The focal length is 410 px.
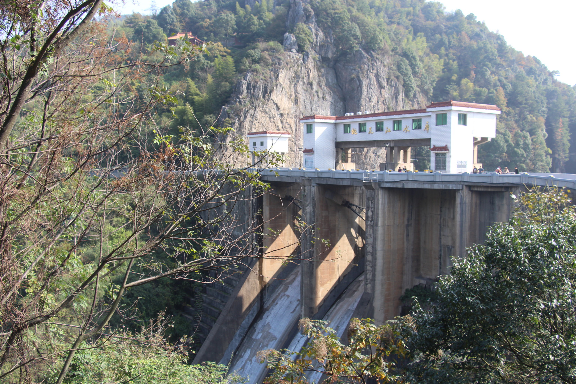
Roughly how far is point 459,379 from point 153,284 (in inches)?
984

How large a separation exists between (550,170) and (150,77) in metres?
59.6

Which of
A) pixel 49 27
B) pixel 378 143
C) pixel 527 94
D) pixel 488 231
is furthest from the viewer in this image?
pixel 527 94

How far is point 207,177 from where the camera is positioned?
6562 millimetres

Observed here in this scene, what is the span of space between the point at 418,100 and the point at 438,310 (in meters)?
62.4

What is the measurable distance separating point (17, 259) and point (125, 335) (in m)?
4.51

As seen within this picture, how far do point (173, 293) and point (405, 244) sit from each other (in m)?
17.4

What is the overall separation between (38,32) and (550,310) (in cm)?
940

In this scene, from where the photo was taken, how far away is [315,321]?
31.4 ft

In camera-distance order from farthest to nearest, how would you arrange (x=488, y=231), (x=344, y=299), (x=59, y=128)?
(x=344, y=299), (x=488, y=231), (x=59, y=128)

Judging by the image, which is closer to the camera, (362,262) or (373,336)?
(373,336)

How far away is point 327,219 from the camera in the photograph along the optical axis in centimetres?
2203

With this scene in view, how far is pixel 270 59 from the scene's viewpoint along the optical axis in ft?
170

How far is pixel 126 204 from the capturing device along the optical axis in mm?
7457

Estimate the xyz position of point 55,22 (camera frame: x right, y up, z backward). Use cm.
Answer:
(-341, 249, -609)

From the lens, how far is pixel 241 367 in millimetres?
22578

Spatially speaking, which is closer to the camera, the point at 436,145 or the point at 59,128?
the point at 59,128

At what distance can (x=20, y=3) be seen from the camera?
5332 mm

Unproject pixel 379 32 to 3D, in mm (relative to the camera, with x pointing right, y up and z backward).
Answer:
(13429, 23507, -61031)

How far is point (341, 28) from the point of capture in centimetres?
5925

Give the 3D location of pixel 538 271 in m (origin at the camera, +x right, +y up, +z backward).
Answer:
(4.63, -1.46, -7.66)

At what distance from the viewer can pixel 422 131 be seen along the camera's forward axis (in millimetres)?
24578

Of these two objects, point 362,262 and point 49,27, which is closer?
point 49,27
